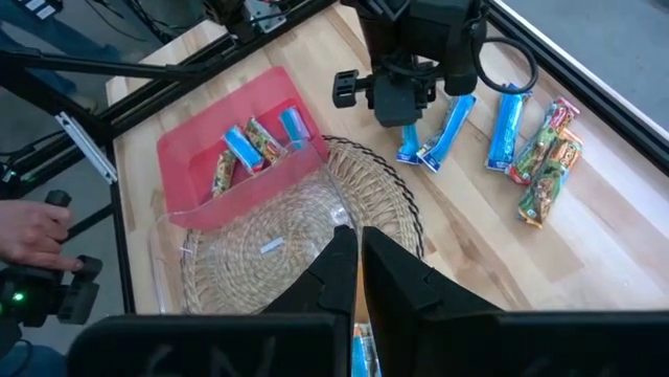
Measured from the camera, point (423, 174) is 19.0 inches away.
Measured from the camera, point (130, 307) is 21.1 inches away.
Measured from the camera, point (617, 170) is 16.2 inches away.
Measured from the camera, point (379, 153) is 20.3 inches away.
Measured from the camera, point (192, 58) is 28.3 inches away.
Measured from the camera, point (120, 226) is 24.0 inches away.
